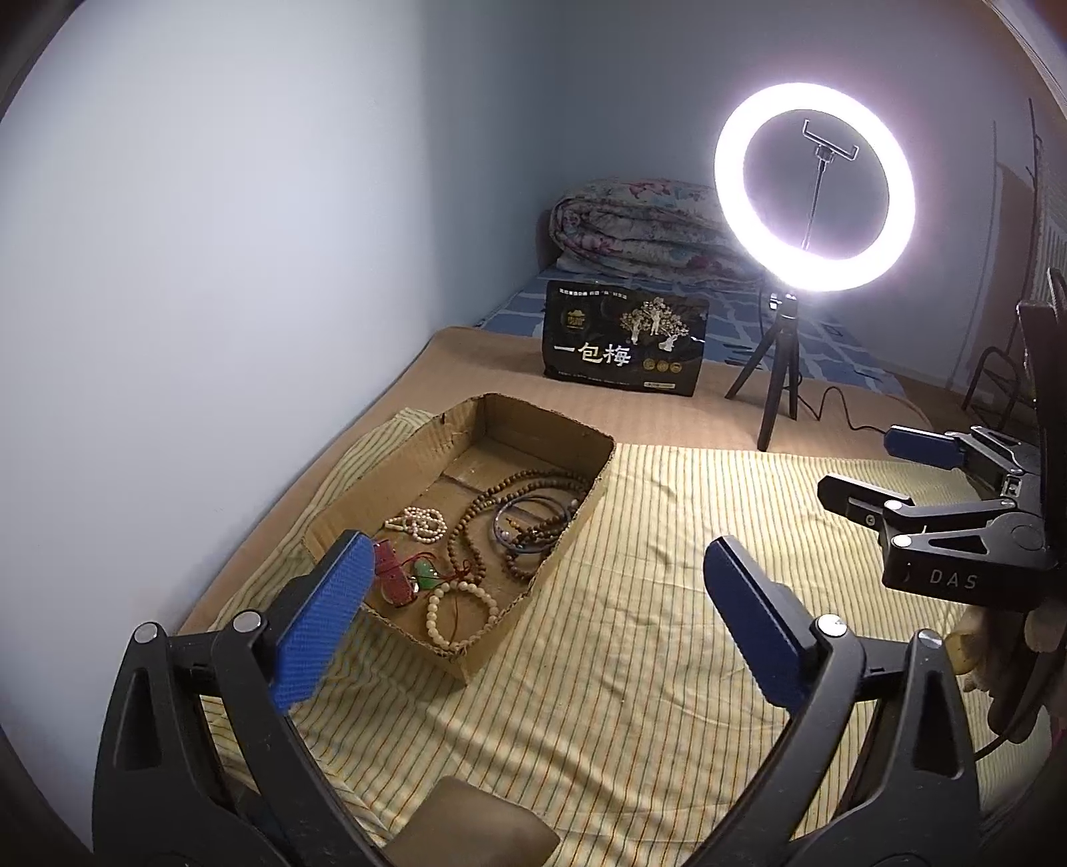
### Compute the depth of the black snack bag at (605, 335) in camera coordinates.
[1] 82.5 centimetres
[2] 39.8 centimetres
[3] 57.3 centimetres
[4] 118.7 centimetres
3

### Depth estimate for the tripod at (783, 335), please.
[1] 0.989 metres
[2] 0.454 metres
2

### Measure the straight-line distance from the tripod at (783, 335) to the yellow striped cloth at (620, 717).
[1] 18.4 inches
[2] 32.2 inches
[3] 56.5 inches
1

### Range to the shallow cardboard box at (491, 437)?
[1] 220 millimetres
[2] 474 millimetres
2

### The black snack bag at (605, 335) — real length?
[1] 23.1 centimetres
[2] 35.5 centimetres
1

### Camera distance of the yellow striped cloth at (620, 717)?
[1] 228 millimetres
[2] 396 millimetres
1

